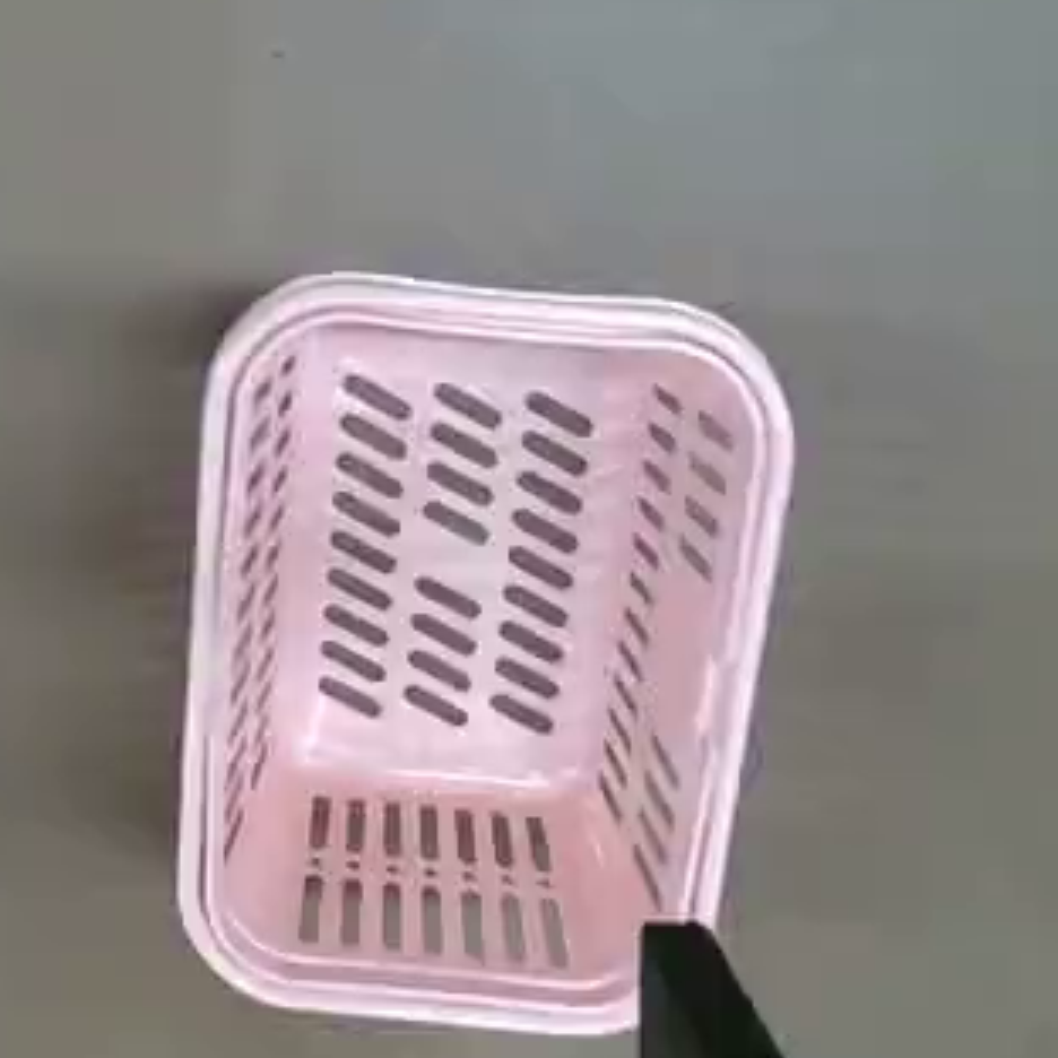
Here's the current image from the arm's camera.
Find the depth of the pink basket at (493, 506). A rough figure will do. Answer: 0.61 m.
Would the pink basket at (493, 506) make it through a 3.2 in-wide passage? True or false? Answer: False.
